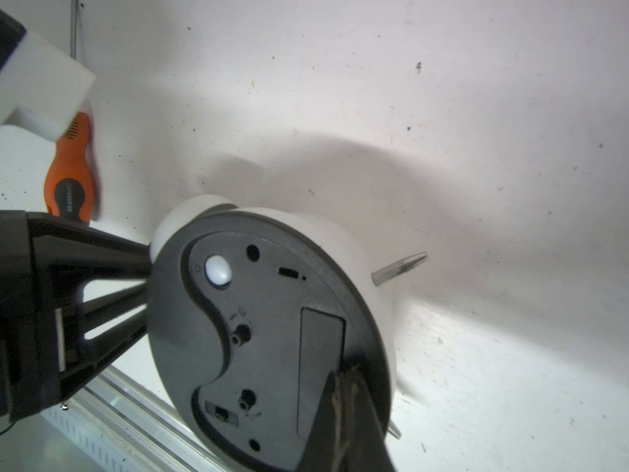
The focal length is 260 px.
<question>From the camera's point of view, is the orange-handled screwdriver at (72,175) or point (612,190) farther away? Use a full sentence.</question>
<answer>From the camera's viewpoint, the farther of point (612,190) and the orange-handled screwdriver at (72,175) is the orange-handled screwdriver at (72,175).</answer>
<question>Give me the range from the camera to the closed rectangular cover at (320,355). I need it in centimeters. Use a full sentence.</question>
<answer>The distance between the lens and the closed rectangular cover at (320,355) is 8.9 centimeters.</answer>
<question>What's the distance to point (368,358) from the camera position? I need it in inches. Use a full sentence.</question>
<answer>The camera sees point (368,358) at a depth of 3.2 inches.</answer>
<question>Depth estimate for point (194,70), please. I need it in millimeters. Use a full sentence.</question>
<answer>The z-distance from the camera to point (194,70) is 155 millimeters.</answer>
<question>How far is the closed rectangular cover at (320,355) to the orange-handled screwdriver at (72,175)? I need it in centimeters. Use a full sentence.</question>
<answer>Taking depth into account, the closed rectangular cover at (320,355) and the orange-handled screwdriver at (72,175) are 21.9 centimeters apart.</answer>
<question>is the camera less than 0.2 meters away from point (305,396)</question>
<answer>yes</answer>
